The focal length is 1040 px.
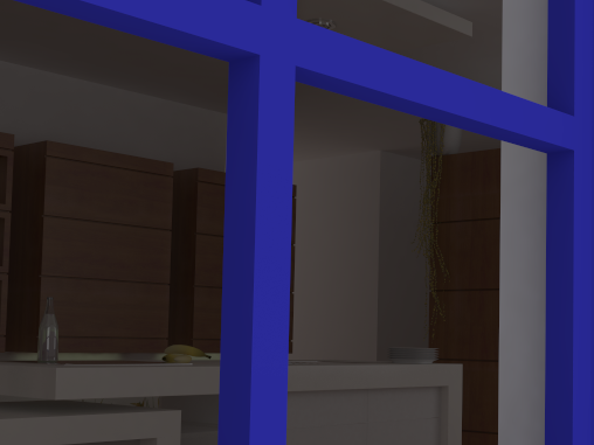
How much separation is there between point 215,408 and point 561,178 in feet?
11.4

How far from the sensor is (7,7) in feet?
17.3

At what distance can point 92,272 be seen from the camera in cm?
619

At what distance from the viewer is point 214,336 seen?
681 cm

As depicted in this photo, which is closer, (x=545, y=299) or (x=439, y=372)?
(x=545, y=299)

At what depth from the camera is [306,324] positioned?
9120 mm

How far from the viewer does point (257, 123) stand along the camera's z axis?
0.64m

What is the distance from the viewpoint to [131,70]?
21.0ft

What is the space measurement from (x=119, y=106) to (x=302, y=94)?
1.18 m

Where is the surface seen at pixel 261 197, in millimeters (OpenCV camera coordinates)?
(-21, -15, 637)

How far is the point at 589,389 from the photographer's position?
2.99 ft

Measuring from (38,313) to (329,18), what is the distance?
245cm

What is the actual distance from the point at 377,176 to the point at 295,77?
26.4 ft

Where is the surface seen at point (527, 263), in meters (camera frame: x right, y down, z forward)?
(0.23, 0.04, 1.00)

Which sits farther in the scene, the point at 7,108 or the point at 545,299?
the point at 7,108

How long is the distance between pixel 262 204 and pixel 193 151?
6.69 metres

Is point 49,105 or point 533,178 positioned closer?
point 533,178

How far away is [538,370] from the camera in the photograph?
38.6 inches

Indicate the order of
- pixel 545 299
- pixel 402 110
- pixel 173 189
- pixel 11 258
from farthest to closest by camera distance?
1. pixel 173 189
2. pixel 11 258
3. pixel 545 299
4. pixel 402 110

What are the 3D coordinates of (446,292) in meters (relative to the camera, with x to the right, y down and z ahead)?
(0.87, 0.41, 5.97)

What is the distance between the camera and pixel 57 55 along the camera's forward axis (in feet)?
20.1

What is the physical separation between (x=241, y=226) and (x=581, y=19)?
46cm

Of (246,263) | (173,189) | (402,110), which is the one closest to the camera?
(246,263)
